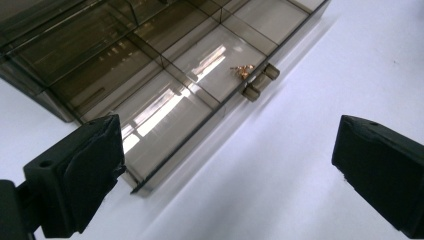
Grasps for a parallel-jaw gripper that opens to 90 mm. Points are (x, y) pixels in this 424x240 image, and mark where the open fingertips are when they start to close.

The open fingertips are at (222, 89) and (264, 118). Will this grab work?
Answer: Yes

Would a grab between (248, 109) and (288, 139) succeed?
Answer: No

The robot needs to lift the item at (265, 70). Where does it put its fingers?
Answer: [[222, 91], [259, 120]]

